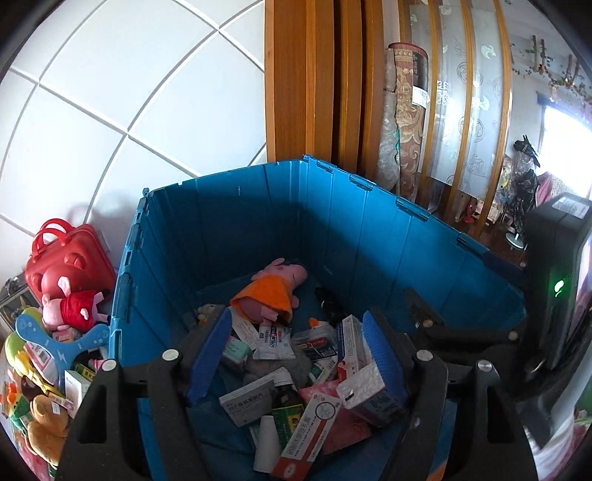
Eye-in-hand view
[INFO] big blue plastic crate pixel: column 389, row 237
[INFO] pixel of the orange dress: column 272, row 292
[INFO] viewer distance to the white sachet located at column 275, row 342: 0.397 m.
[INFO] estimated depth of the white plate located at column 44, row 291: No white plate visible.
